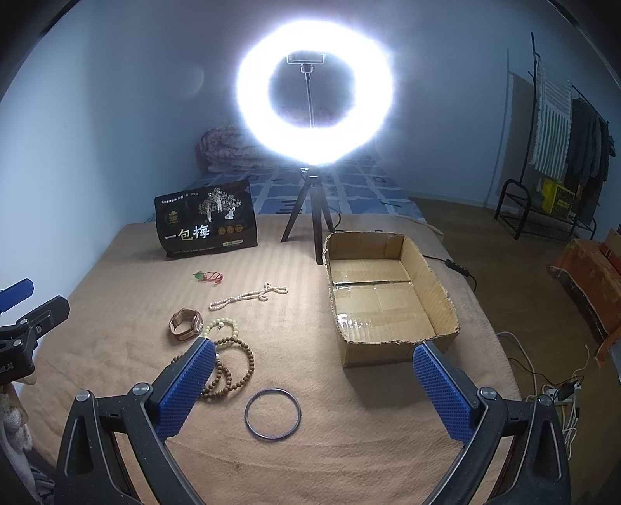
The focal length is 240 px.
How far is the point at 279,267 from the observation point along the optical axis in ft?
1.585

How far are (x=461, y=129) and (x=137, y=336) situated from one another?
2133 mm

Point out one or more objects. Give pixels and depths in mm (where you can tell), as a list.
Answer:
- clothes rack [559, 155]
- wooden beads [232, 368]: 301 mm
- floor [479, 242]: 1218 mm
- empty cardboard box [382, 299]: 401 mm
- dark metal bangle [272, 413]

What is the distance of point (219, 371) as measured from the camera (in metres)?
0.290

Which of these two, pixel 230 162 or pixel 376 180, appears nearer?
pixel 376 180

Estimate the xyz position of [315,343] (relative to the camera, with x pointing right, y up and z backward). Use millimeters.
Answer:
(4, -107, -338)

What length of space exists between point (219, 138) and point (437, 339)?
123.8cm

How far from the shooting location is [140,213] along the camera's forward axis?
0.710 m

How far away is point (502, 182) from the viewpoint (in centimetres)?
152.1

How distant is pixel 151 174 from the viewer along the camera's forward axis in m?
0.738

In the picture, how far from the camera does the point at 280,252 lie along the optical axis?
1.727ft

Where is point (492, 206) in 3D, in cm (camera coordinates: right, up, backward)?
(165.0, 58.0, -168.2)

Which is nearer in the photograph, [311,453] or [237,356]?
[311,453]

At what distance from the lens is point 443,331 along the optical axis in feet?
1.025

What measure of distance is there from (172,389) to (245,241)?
0.488 meters

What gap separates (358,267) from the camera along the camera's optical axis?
0.469 metres

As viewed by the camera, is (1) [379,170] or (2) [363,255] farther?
(1) [379,170]

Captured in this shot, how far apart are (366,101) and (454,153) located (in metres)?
1.657
